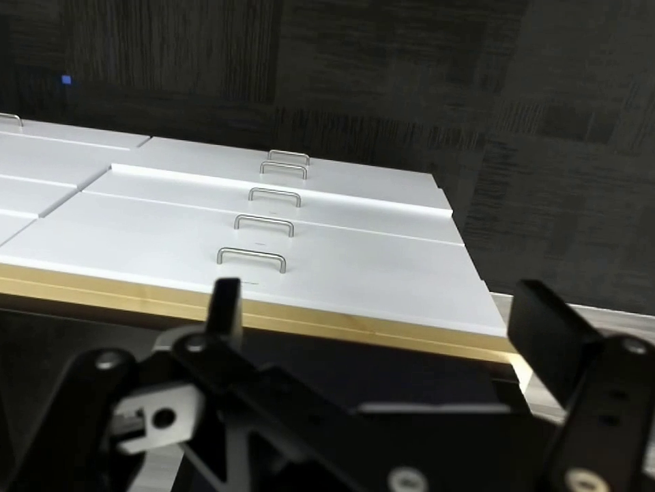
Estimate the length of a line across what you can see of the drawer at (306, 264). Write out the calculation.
Actual size ≈ 75.4 cm
Edges: (31, 225), (487, 291)
Size in the image = √((487 - 31)² + (291 - 225)²) = 461 px
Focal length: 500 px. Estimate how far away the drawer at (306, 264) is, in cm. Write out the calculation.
Depth = focal length × actual size / size in the image = 500 × 75.4 / 461 = 81.8 cm
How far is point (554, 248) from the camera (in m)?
1.52
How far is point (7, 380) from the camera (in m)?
0.73
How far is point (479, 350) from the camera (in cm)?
67.1
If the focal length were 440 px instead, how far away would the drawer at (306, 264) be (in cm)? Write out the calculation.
Depth = focal length × actual size / size in the image = 440 × 75.4 / 461 = 72.0 cm
